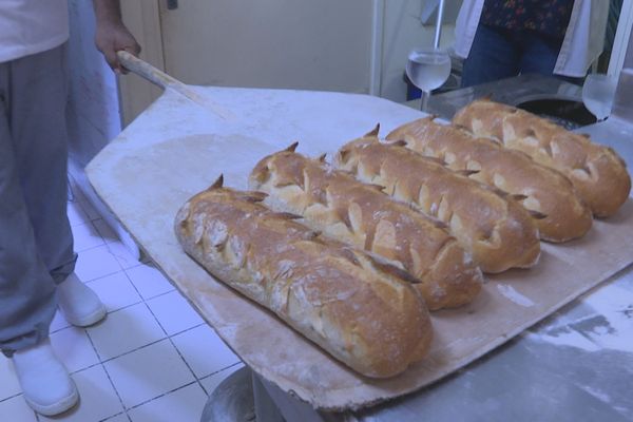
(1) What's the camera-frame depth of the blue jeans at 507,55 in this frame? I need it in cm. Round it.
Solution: 320 centimetres
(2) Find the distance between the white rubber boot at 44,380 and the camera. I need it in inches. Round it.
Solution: 110 inches
